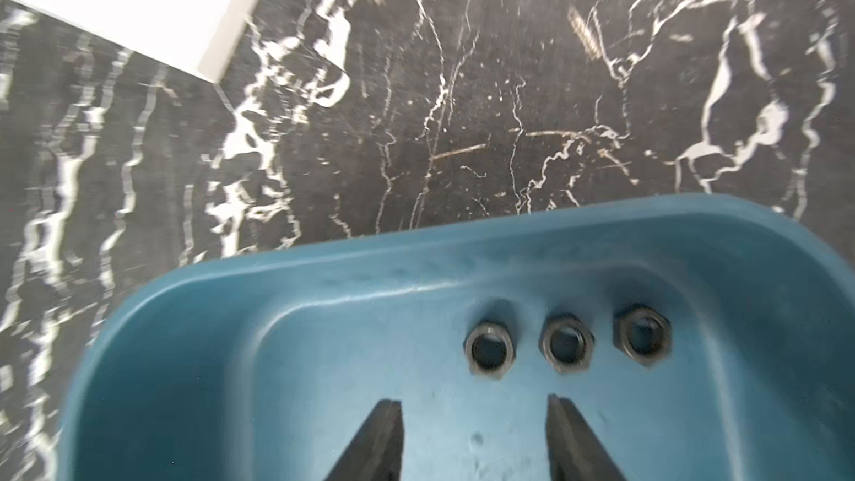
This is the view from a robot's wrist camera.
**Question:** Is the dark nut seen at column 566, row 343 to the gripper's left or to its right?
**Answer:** For alignment with the dark nut seen at column 566, row 343, the direction of travel is right.

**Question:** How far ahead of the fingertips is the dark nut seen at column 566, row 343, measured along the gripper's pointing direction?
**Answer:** The approach depth from the fingertips to the dark nut seen at column 566, row 343 is about 5.8cm.

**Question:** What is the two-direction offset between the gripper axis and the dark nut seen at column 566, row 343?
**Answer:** The in-plane displacement from the gripper axis to the dark nut seen at column 566, row 343 amounts to 3.9cm to the right and 3.4cm down.

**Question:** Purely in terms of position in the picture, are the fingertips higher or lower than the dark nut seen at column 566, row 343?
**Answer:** The fingertips are lower in the picture.

